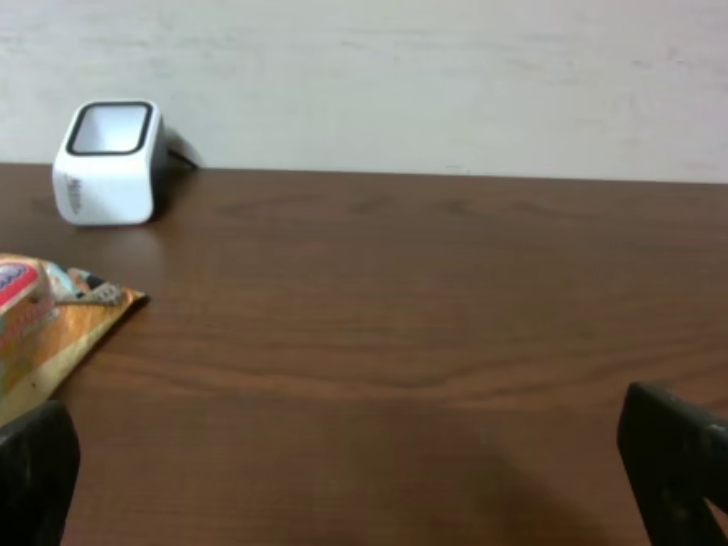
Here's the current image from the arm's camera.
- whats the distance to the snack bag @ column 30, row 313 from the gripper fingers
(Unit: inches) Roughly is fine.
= 11
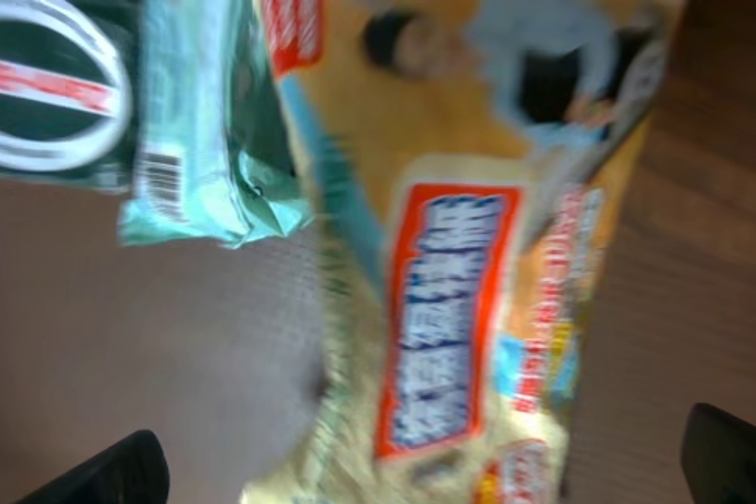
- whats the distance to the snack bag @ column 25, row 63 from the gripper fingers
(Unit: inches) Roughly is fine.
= 7
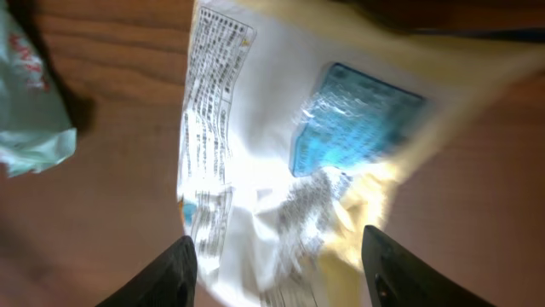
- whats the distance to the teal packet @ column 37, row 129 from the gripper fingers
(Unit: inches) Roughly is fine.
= 7
